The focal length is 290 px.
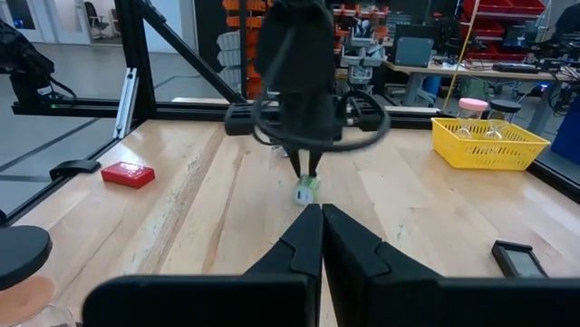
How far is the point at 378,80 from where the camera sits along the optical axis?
7.358 ft

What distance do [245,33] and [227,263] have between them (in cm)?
243.3

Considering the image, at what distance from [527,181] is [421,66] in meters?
1.810

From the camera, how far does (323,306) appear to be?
0.821 ft

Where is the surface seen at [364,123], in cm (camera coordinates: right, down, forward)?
(8.1, -4.5, 32.3)

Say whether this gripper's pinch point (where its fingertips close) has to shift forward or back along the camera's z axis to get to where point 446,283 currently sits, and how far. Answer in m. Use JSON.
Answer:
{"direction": "back", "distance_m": 0.075}

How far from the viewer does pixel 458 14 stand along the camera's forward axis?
12.155 feet

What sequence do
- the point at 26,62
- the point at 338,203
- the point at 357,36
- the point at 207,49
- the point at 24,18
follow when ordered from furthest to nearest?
1. the point at 24,18
2. the point at 207,49
3. the point at 357,36
4. the point at 26,62
5. the point at 338,203

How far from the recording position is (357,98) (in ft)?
1.172

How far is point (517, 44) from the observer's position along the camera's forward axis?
11.622ft

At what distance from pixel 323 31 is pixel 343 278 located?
18.3 cm

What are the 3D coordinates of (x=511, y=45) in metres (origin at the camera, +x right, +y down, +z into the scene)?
(2.694, -1.455, 3.552)

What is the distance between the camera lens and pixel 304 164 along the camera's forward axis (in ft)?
1.459

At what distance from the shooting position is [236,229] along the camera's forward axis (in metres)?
0.334

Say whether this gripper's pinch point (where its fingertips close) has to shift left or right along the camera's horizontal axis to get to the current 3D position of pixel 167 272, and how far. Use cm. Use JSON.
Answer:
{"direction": "left", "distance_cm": 12.7}

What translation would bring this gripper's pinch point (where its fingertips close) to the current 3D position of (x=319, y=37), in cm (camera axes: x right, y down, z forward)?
(1.0, -11.0, 10.2)

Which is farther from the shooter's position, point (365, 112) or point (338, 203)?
point (338, 203)

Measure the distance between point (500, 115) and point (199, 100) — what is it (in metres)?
0.680

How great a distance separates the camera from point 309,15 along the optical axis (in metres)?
0.201

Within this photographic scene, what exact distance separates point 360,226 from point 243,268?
226 millimetres

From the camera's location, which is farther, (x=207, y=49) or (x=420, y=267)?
(x=207, y=49)

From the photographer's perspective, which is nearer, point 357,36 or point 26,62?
point 26,62

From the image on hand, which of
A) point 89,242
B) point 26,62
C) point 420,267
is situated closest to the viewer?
point 420,267

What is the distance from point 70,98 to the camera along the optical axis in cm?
66.2

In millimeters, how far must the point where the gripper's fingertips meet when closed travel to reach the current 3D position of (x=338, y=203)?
286

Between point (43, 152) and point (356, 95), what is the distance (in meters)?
2.637

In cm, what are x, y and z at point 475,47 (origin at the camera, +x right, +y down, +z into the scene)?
(152.9, -97.3, 241.5)
